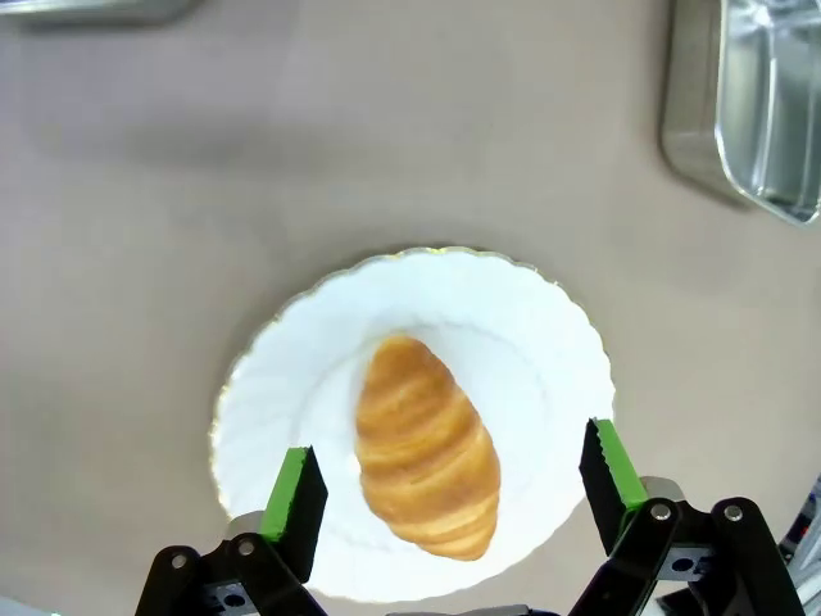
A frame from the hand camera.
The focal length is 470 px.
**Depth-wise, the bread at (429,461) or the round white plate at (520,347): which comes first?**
the bread

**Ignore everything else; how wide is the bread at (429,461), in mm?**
approximately 67 mm

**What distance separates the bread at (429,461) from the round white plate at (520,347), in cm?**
approximately 7.6 cm

